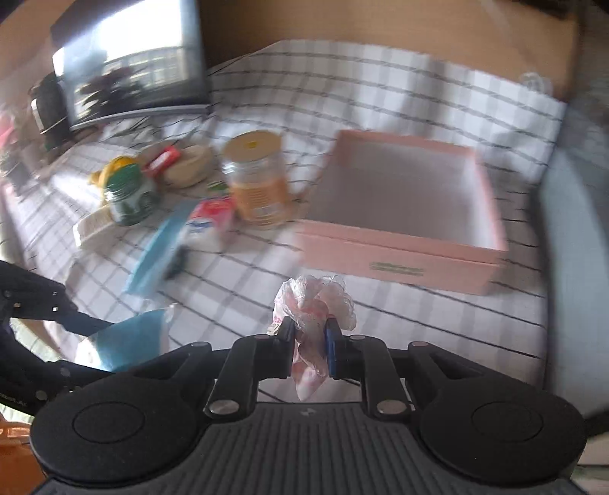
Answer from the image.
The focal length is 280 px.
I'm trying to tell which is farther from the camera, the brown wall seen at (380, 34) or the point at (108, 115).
the point at (108, 115)
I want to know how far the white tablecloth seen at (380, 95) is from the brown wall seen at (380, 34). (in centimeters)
approximately 10.5 centimeters
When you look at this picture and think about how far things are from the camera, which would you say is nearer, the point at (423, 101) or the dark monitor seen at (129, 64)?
the point at (423, 101)
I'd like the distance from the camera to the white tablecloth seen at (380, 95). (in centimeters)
approximately 37.8 centimeters
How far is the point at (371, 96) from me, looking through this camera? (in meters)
approximately 0.388 meters
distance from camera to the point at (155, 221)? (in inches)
approximately 14.7 inches
